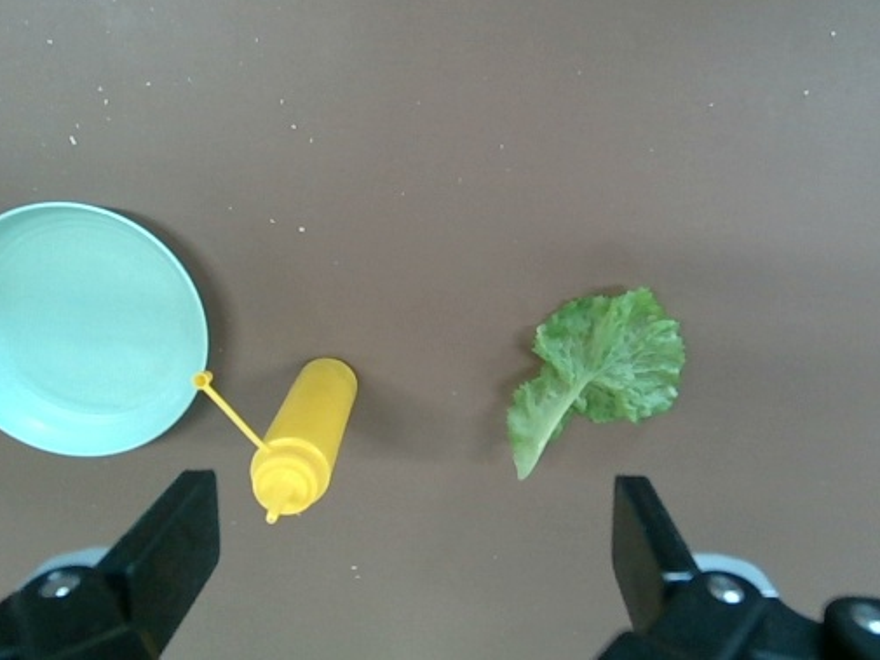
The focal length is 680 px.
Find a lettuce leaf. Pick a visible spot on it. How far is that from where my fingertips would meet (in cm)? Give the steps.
Where the fingertips would meet: at (421, 490), depth ≈ 16.4 cm
Lettuce leaf: at (610, 350), depth ≈ 52.1 cm
Forward = object depth - fingertip depth = 52.1 - 16.4 = 35.7 cm
Right of the fingertips ≈ 12.2 cm
Down from the fingertips ≈ 2.2 cm
Straight-line distance = √(forward² + right² + down²) = √(35.7² + 12.2² + 2.2²) = 37.8 cm
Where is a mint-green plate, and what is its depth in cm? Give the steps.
Position in the image: (72, 321)
Edges: (72, 204), (72, 455)
Apparent size = 455 - 204 = 251 px
Physical size ≈ 19.6 cm
Depth = focal length × physical size / apparent size = 680 × 19.6 / 251 = 53.1 cm
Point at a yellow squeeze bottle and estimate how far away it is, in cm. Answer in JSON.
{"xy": [297, 451], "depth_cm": 39.3}
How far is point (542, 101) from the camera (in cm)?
49.8
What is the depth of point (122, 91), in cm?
48.8
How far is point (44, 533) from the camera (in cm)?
55.7
